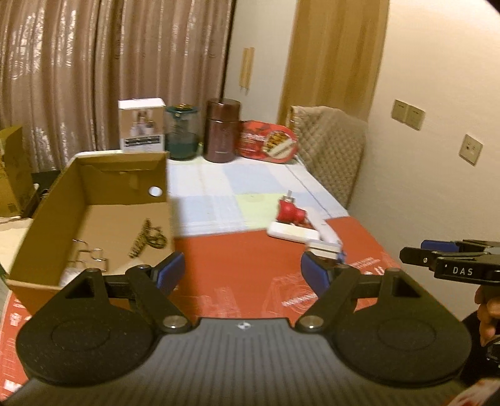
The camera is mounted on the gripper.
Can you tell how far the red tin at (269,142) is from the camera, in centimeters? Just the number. 77
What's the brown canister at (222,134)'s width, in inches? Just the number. 4
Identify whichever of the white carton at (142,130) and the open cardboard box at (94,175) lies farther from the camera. white carton
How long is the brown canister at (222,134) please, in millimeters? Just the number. 204
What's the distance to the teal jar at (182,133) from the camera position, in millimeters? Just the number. 676
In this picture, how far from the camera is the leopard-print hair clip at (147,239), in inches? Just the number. 17
